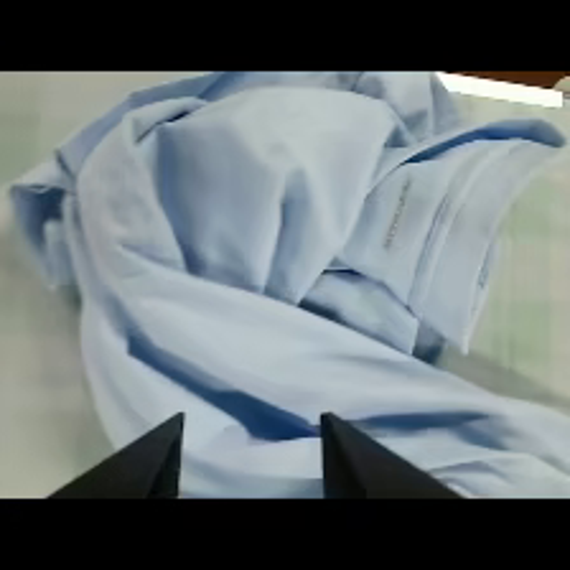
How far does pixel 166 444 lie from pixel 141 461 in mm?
16

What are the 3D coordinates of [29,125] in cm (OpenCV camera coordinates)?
(-11.8, -10.3, 31.6)

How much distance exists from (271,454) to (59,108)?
8.60 inches

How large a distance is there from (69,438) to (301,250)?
15.6 cm

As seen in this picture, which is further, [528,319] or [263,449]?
[528,319]

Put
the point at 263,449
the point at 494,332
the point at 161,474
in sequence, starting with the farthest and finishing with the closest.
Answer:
the point at 494,332 > the point at 263,449 > the point at 161,474

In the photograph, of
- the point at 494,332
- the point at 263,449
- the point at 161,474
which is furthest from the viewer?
the point at 494,332

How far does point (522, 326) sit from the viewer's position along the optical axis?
348mm

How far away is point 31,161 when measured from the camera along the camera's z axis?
1.024ft

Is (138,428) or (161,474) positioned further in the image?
(138,428)

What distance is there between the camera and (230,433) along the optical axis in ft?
0.83

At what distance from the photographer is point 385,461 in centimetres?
15.2

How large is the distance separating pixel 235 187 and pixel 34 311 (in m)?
0.13

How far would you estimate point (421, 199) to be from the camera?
294 mm

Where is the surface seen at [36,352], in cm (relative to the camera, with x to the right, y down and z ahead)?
(-11.1, 1.9, 30.8)

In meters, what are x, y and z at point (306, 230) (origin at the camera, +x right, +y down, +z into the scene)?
(0.027, -0.040, 0.268)

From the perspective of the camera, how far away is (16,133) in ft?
1.03

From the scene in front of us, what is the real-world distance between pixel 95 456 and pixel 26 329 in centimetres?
7.6

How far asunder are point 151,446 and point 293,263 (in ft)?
0.44

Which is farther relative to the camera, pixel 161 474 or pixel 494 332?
pixel 494 332

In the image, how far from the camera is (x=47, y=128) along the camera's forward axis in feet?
1.04

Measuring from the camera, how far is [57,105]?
1.050 feet

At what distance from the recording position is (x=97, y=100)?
12.74 inches
